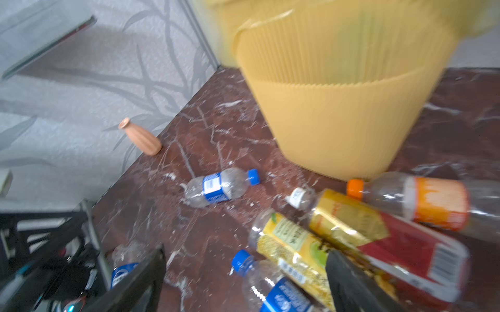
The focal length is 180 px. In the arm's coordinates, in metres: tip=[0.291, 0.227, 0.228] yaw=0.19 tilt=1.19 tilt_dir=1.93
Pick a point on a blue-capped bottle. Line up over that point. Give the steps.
Blue-capped bottle: pixel (273, 289)
Spot straight below the gripper: (296, 287)
Error right in the picture ≈ -0.026 m
Error up in the picture ≈ -0.001 m
Picture right, in the arm's axes = (cos(yaw), sin(yaw)) = (cos(0.19), sin(0.19)) = (0.982, 0.189)
Picture up, in the arm's axes = (-sin(yaw), cos(yaw)) = (-0.189, 0.982)
Move = error right × picture right + error up × picture up = -0.026 × (0.982, 0.189) + (-0.001) × (-0.189, 0.982) = (-0.025, -0.006) m
Goal = tip + move = (0.291, 0.227) + (-0.025, -0.006) = (0.266, 0.221) m
Distance to move = √((-0.025)² + (-0.006)²) = 0.026 m
Already lined up (within 0.02 m)? 0.026 ≥ 0.02, so no
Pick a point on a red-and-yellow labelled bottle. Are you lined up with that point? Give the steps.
Red-and-yellow labelled bottle: pixel (379, 237)
Spot straight below the gripper: (296, 287)
Error right in the picture ≈ 0.104 m
Error up in the picture ≈ 0.037 m
Picture right, in the arm's axes = (cos(yaw), sin(yaw)) = (cos(0.19), sin(0.19)) = (0.982, 0.189)
Picture up, in the arm's axes = (-sin(yaw), cos(yaw)) = (-0.189, 0.982)
Move = error right × picture right + error up × picture up = 0.104 × (0.982, 0.189) + 0.037 × (-0.189, 0.982) = (0.095, 0.056) m
Goal = tip + move = (0.291, 0.227) + (0.095, 0.056) = (0.386, 0.283) m
Distance to move = √(0.095² + 0.056²) = 0.110 m
Lined up (within 0.02 m)? 0.110 ≥ 0.02, so no
